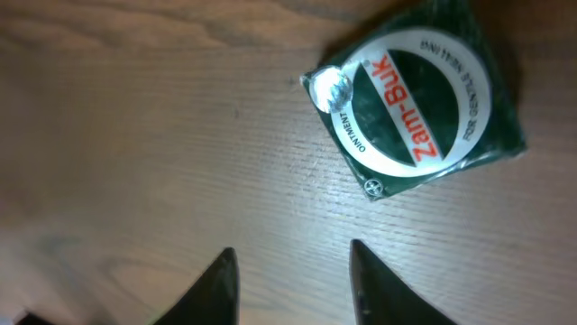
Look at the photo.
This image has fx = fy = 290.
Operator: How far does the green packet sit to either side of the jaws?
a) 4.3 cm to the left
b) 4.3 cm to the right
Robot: b
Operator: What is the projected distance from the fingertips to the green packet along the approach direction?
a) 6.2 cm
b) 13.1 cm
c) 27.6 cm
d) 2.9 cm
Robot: d
